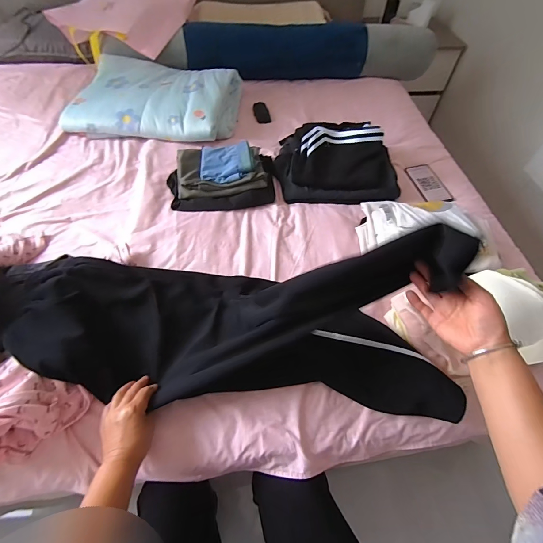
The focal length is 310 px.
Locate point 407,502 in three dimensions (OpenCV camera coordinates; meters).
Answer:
(0.435, 0.739, 0.999)

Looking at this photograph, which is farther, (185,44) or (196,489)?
(185,44)

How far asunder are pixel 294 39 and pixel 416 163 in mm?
698

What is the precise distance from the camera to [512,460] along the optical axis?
341 millimetres

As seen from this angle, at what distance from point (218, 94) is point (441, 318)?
0.925 m

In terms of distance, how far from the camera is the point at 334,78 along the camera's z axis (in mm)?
1275

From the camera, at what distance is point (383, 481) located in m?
1.052

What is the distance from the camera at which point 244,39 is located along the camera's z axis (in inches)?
46.75

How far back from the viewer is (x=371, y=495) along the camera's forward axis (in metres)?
1.053

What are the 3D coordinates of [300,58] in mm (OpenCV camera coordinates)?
(116, -842, 1238)

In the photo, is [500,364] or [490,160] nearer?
[500,364]

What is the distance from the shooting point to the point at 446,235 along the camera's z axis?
38.0 cm

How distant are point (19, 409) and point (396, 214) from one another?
791 millimetres

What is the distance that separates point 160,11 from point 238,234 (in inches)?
37.32

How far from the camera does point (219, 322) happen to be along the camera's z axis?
2.035 feet

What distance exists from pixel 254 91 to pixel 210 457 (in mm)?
1202

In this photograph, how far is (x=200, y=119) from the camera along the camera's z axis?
0.950m

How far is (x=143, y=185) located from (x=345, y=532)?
876 millimetres

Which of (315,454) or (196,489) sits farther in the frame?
(196,489)

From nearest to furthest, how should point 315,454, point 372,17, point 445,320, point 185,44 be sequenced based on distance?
point 445,320, point 315,454, point 185,44, point 372,17

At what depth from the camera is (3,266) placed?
27.39 inches

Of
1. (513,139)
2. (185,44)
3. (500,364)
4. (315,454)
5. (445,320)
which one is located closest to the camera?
(500,364)

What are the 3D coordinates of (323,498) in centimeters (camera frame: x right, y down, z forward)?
(8.9, 38.4, 52.9)
